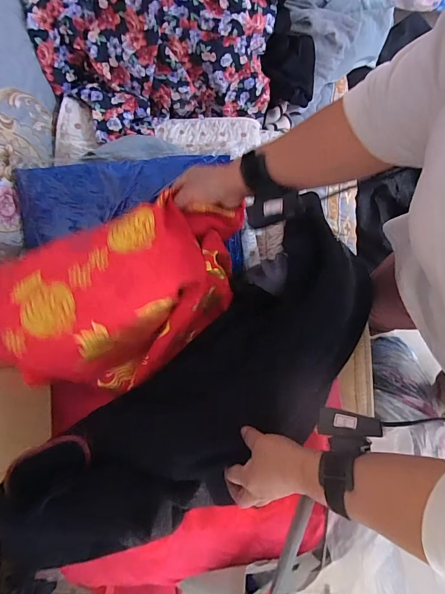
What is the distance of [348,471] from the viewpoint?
14.66 inches

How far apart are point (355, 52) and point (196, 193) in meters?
0.607

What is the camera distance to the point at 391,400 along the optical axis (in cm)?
81.4

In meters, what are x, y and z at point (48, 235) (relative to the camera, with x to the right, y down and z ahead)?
(-0.274, -0.101, 0.576)

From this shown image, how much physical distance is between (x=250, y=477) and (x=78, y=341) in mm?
266

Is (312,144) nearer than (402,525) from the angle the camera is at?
No

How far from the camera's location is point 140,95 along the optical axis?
0.623m

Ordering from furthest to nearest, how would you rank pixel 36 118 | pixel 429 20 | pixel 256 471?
pixel 429 20
pixel 36 118
pixel 256 471

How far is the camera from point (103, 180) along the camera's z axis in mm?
538

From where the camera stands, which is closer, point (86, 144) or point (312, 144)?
point (312, 144)

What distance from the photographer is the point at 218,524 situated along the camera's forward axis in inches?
22.28

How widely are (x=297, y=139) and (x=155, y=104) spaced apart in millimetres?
359

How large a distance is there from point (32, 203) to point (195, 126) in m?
0.315

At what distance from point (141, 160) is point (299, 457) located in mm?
459

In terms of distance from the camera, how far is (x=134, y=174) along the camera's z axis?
53.2cm

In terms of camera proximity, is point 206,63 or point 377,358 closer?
point 206,63

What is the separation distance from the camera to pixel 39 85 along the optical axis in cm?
55.8

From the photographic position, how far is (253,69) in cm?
64.2

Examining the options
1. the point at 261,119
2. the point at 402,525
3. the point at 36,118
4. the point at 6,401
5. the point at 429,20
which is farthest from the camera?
the point at 429,20

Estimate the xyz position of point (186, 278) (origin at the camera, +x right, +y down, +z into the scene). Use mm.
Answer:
(-49, -30, 497)

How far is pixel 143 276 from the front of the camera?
0.470 meters

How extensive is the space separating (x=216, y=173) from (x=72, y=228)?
25.3cm

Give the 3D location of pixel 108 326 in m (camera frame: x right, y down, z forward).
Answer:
(-0.147, 0.034, 0.484)
